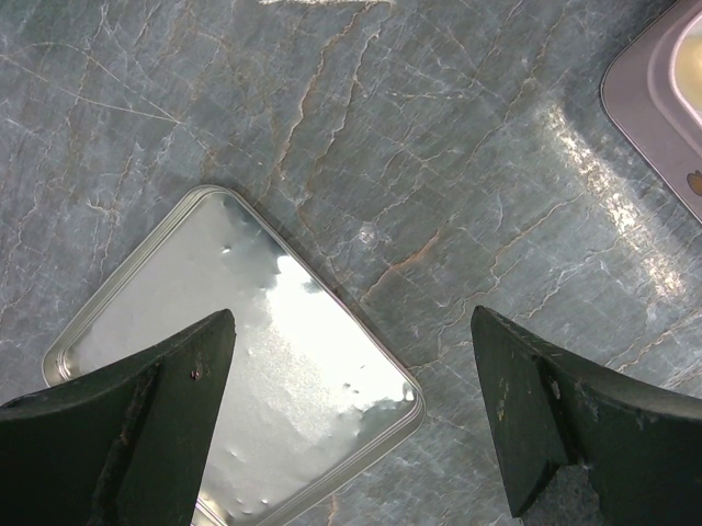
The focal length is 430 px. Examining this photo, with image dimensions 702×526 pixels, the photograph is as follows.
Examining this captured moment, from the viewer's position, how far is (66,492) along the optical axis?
64mm

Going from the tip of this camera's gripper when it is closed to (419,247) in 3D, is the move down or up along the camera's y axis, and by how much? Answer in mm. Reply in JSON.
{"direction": "up", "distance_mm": 28}

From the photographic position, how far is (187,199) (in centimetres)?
24.3

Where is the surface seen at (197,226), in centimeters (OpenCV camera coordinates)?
(-9.1, -2.2, 24.6)

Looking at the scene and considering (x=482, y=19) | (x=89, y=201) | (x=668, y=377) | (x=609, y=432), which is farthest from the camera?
(x=89, y=201)

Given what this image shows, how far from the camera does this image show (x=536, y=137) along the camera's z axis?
21.1cm

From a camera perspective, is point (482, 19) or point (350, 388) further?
point (350, 388)

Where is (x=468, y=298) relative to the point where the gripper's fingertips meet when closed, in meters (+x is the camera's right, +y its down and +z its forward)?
(0.063, 0.000, 0.086)

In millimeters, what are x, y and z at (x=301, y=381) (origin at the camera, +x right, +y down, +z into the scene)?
(-34, 71, 259)

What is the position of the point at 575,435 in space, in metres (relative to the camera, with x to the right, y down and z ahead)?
(0.041, 0.032, 0.079)

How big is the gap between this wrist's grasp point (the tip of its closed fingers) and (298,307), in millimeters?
104

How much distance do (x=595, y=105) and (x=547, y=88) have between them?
2.4cm

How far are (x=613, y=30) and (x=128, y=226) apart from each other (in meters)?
0.274

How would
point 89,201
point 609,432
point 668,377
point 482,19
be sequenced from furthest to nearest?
1. point 89,201
2. point 668,377
3. point 482,19
4. point 609,432

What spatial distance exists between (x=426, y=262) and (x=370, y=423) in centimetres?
10.5

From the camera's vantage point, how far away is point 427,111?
0.216m

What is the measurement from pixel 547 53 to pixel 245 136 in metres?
0.157

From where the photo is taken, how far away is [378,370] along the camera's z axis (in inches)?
9.88

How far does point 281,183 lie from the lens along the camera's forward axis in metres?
0.235

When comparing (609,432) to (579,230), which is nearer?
(609,432)

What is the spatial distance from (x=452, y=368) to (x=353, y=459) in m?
0.088

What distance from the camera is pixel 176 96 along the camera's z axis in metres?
0.231

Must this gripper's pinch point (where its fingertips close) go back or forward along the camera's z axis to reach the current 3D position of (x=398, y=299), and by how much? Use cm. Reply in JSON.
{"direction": "forward", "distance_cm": 9.1}

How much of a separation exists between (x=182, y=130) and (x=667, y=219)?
257 mm

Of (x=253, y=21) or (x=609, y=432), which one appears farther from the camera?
(x=253, y=21)

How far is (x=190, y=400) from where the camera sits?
0.357 feet

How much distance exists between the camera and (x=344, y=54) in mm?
215
